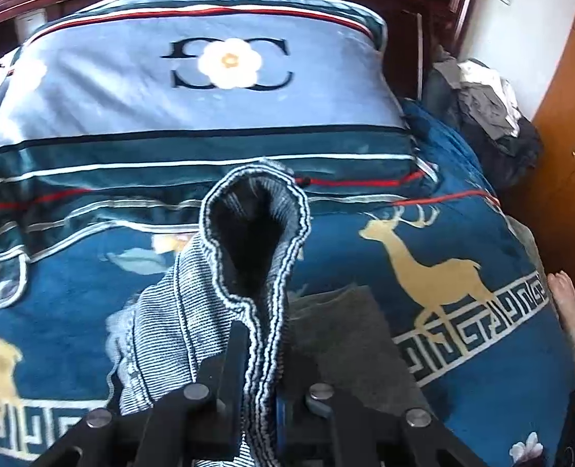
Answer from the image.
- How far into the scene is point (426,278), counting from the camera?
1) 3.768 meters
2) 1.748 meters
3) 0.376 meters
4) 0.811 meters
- 3
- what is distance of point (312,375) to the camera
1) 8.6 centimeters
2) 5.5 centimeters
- 1
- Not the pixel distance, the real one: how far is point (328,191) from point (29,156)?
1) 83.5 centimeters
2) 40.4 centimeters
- 2
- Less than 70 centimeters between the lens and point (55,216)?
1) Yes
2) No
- 1
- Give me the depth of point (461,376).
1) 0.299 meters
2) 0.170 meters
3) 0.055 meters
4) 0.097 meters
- 1
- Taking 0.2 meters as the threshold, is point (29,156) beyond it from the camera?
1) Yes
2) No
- 1
